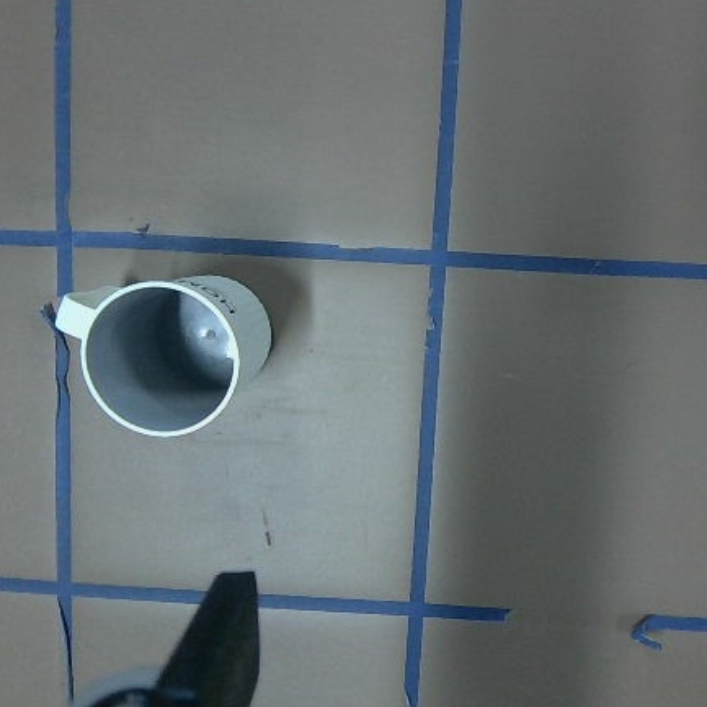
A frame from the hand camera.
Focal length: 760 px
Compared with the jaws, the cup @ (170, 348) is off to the left.
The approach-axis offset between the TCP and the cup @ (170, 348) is 33 centimetres.
